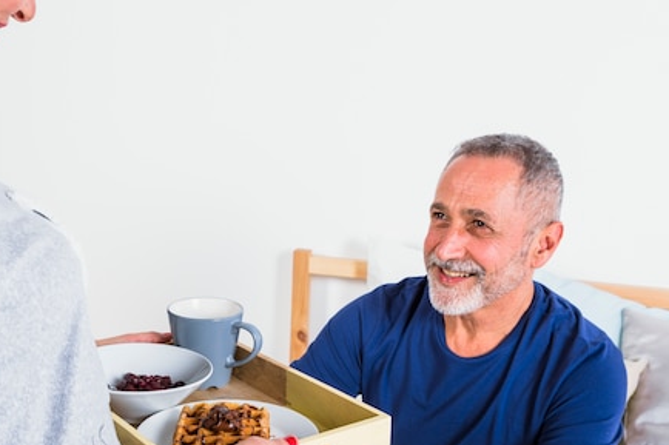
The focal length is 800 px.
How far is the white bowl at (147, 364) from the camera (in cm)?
114.6
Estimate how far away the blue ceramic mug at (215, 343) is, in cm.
115.6
